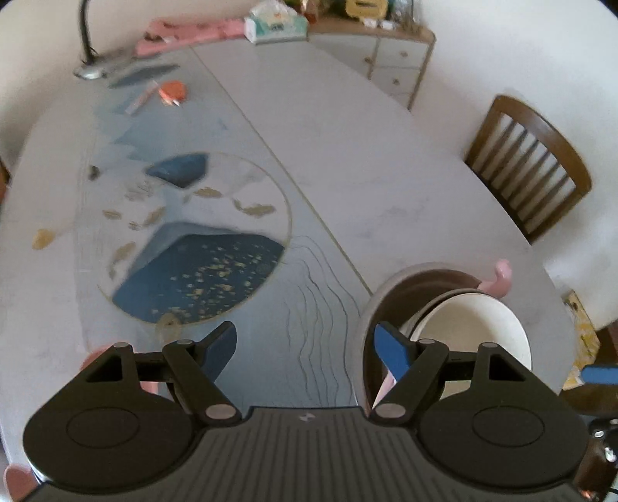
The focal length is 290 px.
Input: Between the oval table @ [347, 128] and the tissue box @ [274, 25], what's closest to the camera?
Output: oval table
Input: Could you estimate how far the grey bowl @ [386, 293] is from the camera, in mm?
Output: 237
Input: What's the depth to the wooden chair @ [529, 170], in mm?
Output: 783
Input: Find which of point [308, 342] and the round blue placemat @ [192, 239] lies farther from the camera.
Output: round blue placemat @ [192, 239]
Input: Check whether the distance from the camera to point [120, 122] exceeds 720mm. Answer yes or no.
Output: no
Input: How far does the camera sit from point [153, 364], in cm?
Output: 8.4
